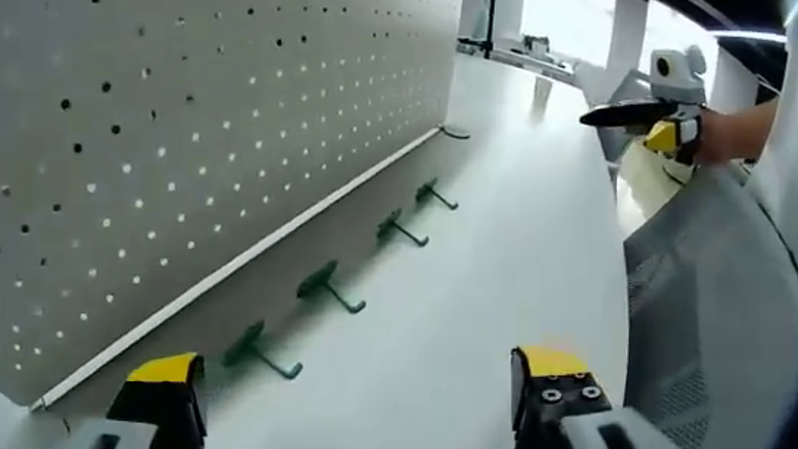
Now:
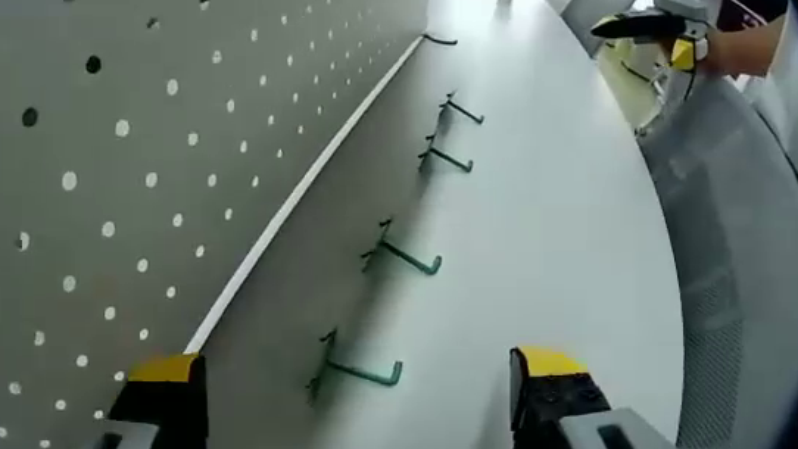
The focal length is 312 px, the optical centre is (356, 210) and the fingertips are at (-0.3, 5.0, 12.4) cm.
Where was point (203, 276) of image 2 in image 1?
[164, 279]
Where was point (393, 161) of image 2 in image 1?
[354, 231]
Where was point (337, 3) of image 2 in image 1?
[347, 79]
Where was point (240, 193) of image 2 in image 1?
[203, 233]
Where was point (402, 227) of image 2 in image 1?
[343, 275]
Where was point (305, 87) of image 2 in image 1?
[293, 156]
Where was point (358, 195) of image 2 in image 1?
[310, 253]
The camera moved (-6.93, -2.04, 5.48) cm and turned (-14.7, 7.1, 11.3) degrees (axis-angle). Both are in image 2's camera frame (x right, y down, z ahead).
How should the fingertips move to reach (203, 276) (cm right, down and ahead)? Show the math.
Same point in image 1: (164, 279)
Lens distortion: too large to triangulate
Estimated depth ≈ 15.0 cm
Right of the camera ≈ -8.1 cm
Down from the camera ≈ 3.5 cm
Offset = (right, down, depth) - fingertips = (-8.1, 3.5, 15.0) - (-0.3, 5.0, 12.4) = (-7.8, -1.5, 2.6) cm
Would the fingertips close on that exact spot? no
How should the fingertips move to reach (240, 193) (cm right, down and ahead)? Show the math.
Same point in image 1: (203, 233)
Lens distortion: too large to triangulate
Estimated depth ≈ 16.2 cm
Right of the camera ≈ -6.3 cm
Down from the camera ≈ -0.9 cm
Offset = (right, down, depth) - fingertips = (-6.3, -0.9, 16.2) - (-0.3, 5.0, 12.4) = (-6.0, -5.9, 3.8) cm
Would the fingertips close on that exact spot? no
